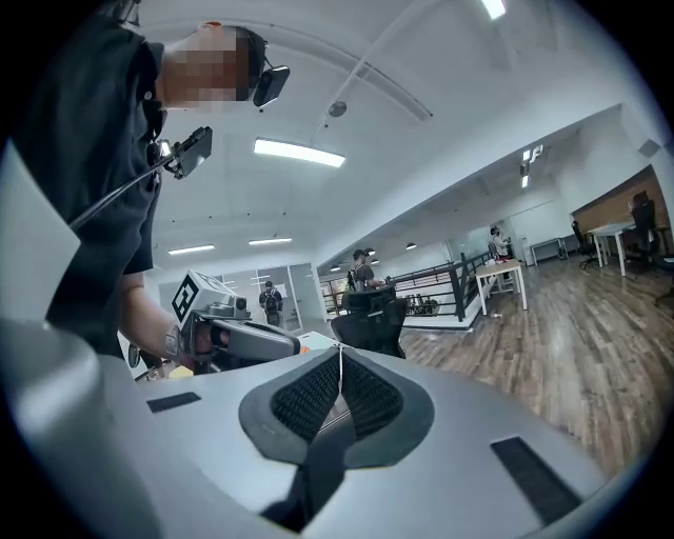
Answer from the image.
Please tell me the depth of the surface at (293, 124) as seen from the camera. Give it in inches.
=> Depth: 79.2 in.
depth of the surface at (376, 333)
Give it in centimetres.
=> Roughly 101.3 cm.
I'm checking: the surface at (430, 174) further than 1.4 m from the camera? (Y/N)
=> Y
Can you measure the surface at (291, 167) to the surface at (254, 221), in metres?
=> About 2.350 m.
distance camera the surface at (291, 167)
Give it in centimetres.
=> About 293.6 cm from the camera.
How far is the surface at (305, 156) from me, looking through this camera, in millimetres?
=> I'd say 1823 mm.
